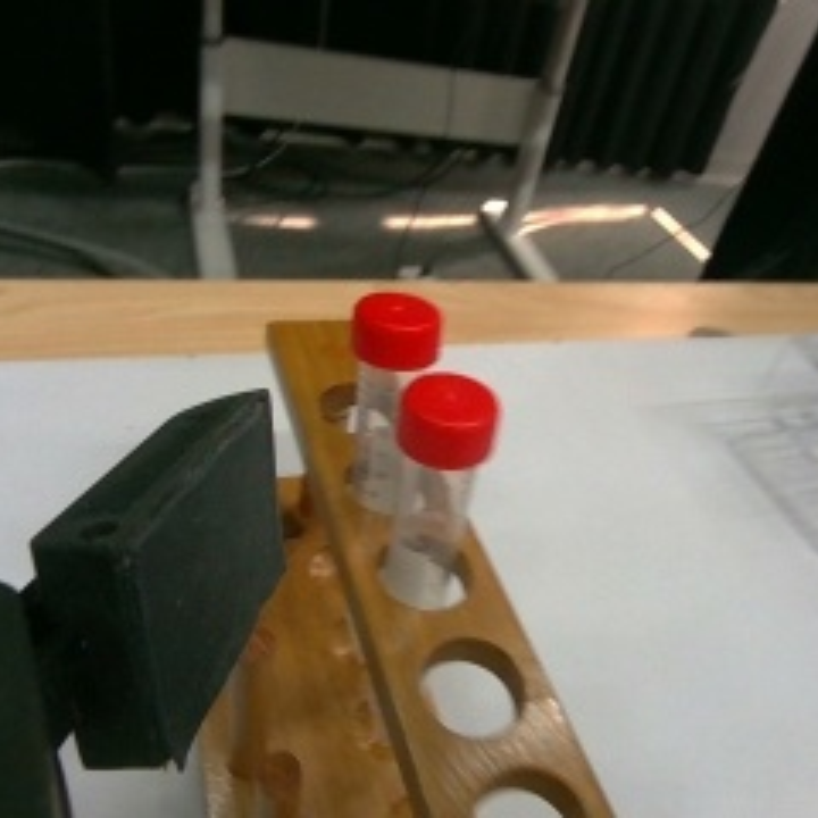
the red cap near x=448, y=400 breadth (centimeters) = 1.9
